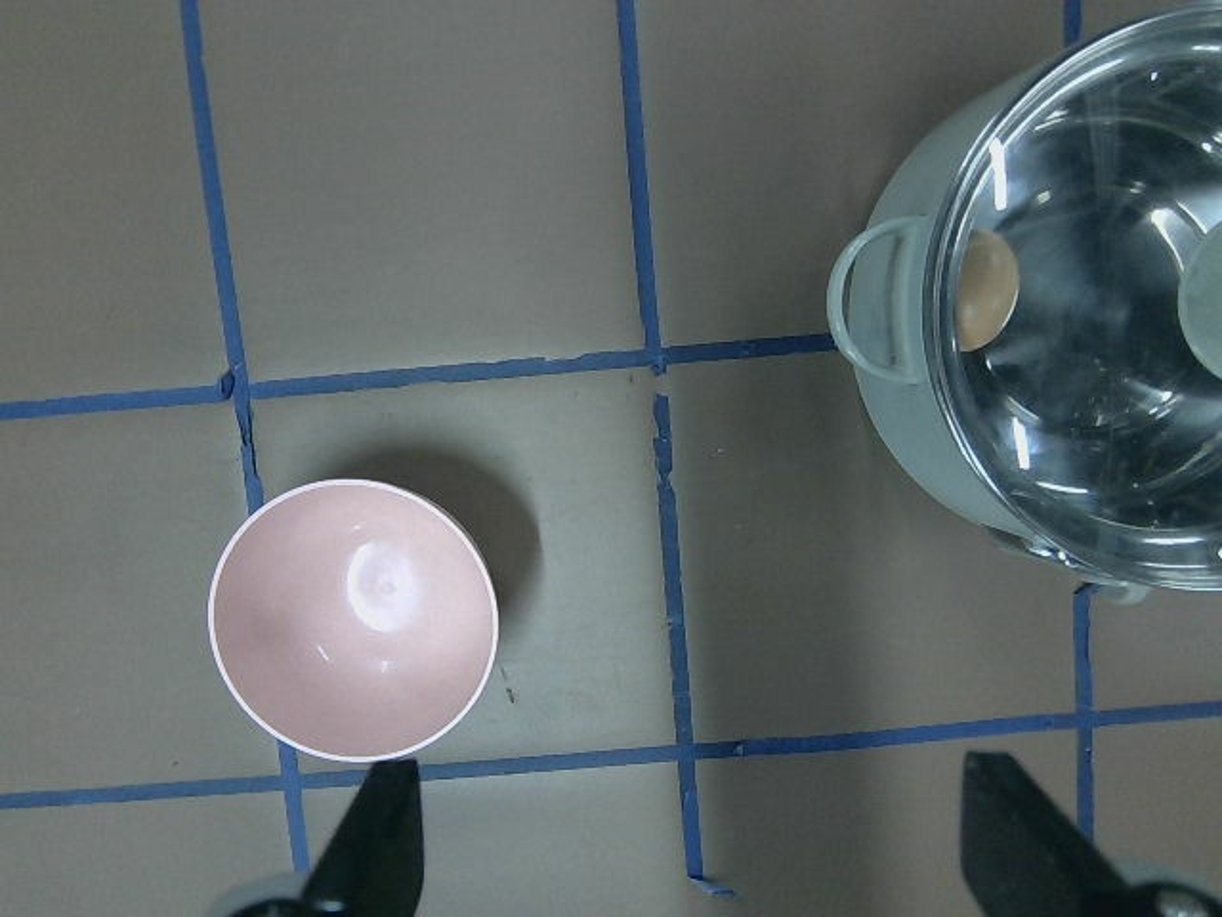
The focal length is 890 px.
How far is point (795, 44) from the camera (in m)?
0.49
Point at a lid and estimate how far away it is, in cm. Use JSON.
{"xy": [1075, 272], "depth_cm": 46.6}
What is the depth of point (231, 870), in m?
0.55
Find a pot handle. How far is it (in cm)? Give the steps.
Location: (905, 228)
Edge pixels: (873, 376), (878, 223)
Size in pixels = √((878 - 873)² + (376 - 223)²) = 153 px
Real size ≈ 6.5 cm
Distance from the camera = focal length · real size / size in pixels = 890 · 6.5 / 153 = 37.8 cm
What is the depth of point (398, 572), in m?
0.52
